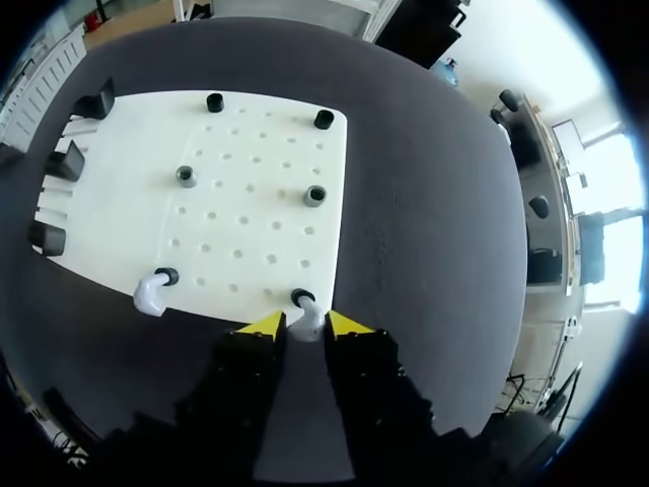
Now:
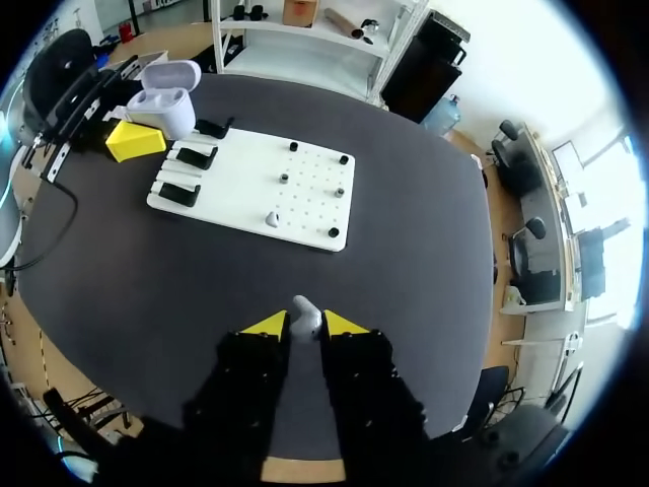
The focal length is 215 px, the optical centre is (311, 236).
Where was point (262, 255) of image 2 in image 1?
[164, 343]
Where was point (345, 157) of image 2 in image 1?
[326, 114]
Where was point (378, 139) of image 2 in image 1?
[384, 86]
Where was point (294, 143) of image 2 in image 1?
[214, 94]
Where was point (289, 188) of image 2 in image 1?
[197, 193]
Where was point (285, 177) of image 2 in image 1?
[185, 170]
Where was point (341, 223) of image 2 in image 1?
[318, 267]
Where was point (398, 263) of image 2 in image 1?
[425, 320]
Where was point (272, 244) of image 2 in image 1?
[176, 322]
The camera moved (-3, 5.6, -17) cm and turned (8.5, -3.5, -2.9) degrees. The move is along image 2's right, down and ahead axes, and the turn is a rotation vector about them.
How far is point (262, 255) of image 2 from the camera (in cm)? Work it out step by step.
In image 1: (164, 343)
Lens distortion: too large to triangulate
Estimated depth ≈ 26.6 cm
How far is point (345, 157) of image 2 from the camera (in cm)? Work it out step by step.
In image 1: (326, 114)
Lens distortion: too large to triangulate
Estimated depth ≈ 31.6 cm
